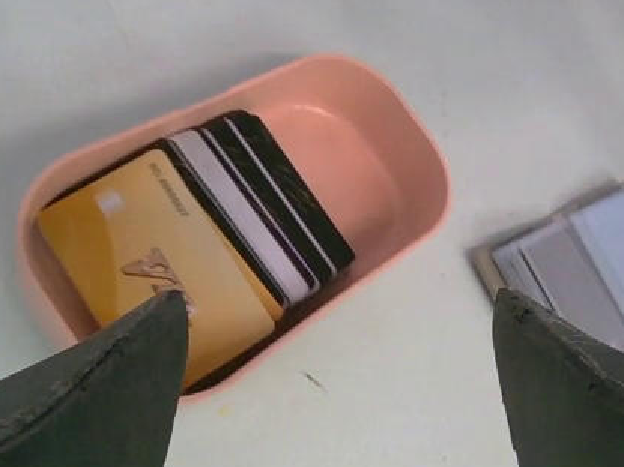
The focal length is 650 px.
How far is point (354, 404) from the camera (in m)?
0.291
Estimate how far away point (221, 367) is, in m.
0.246
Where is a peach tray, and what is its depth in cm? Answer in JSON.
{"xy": [354, 138], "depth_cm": 34.0}
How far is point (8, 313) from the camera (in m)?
0.240
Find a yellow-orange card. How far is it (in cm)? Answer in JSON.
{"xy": [137, 241], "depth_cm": 24.5}
